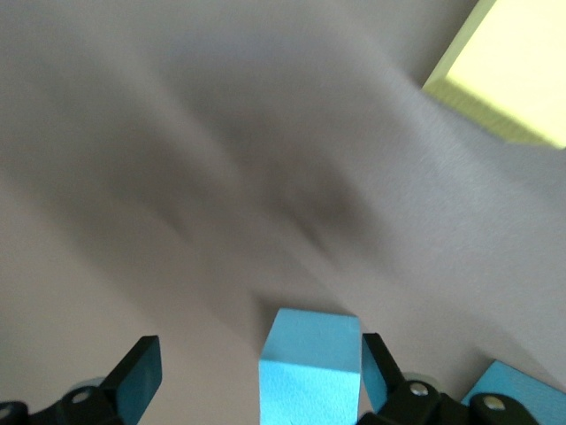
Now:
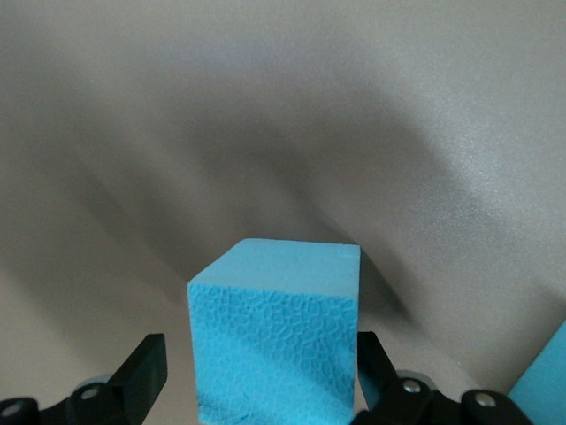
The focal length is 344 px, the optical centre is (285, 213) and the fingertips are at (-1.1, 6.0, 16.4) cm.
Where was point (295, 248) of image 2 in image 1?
[316, 321]
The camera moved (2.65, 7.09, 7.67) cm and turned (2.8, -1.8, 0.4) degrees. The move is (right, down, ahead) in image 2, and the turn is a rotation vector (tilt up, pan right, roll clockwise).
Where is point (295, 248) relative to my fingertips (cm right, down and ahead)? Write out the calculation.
Same point in image 1: (316, 321)
Lens distortion: small
Corrected for the turn = (316, 321) rotated by (-2.8, 1.8, -0.4) degrees = (328, 340)
Shift in y = 340 - 248 = 92 px
Pixels from centre = 340 - 213 = 127 px
Depth = (focal length * move down - pixels from centre * move ahead) / shift = (344 * 7.09 - 127 * 7.67) / 92 = (2438.96 - 974.09) / 92 = 1464.87 / 92 = 15.9 cm
Right of the camera = (x - centre x) * depth / focal length = (295 - 285) * 15.9 / 344 = 0.5 cm
Down from the camera = (y - centre y) * depth / focal length = (248 - 213) * 15.9 / 344 = 1.6 cm
Offset = (right, down, depth) - fingertips = (0.5, 1.6, 15.9) - (-1.1, 6.0, 16.4) = (1.6, -4.4, -0.5) cm
If I closed now, would that point be between the fingertips? no
